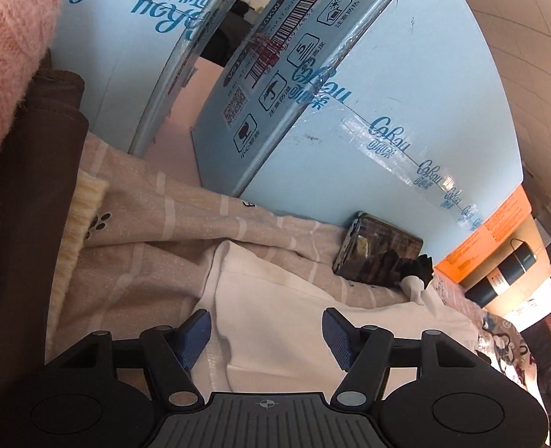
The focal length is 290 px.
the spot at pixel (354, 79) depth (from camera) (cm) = 17
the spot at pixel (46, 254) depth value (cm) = 8
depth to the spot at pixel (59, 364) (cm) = 6
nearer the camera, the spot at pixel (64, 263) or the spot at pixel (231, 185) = spot at pixel (64, 263)
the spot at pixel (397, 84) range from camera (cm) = 18
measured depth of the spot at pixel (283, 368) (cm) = 15
